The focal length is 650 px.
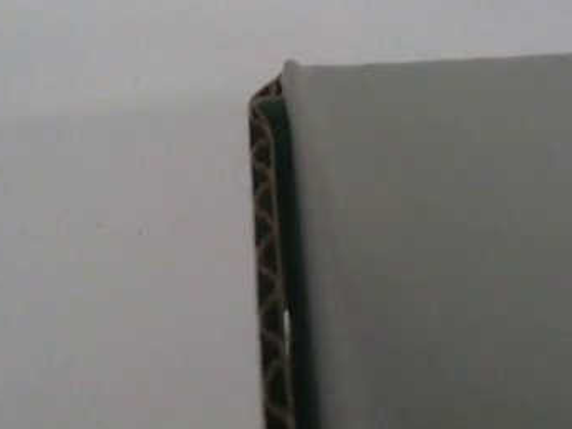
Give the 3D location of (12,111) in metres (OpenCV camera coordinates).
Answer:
(-0.074, -0.028, 0.177)

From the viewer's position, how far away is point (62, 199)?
0.17 meters

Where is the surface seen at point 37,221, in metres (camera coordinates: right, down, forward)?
(-0.061, 0.002, 0.159)

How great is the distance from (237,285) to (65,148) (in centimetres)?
6.0

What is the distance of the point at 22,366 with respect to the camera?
0.14 meters

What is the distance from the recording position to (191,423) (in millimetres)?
144

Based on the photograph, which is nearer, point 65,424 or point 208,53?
point 65,424

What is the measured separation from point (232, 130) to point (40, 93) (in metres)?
0.06

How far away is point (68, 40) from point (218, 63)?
0.165 feet

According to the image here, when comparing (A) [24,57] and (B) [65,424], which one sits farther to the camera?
(A) [24,57]

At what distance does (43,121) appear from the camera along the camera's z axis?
0.588ft

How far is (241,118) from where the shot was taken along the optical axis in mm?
216

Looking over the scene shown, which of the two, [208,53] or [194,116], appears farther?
[208,53]

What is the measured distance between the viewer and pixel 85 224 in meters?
0.16

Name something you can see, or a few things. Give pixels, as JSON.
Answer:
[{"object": "paper box", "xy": [547, 332]}]

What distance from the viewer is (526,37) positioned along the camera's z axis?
35.6cm

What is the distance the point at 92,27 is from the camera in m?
0.21

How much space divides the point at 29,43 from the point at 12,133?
1.48 inches
